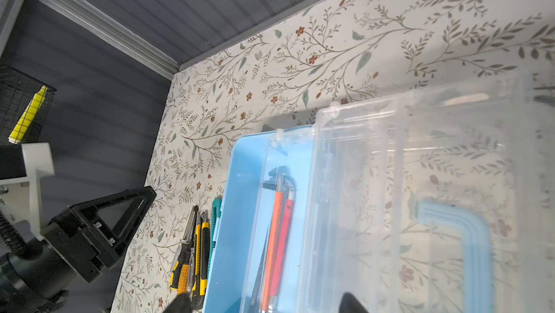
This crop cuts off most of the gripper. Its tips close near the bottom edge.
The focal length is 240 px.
### How much do the fingers need to go left or right to get in line with the blue handle at 478,280? (Unit: meters)
Right by 0.191 m.

### Would the blue handle at 478,280 remain out ahead of the end effector after it moves 0.04 m forward?
Yes.

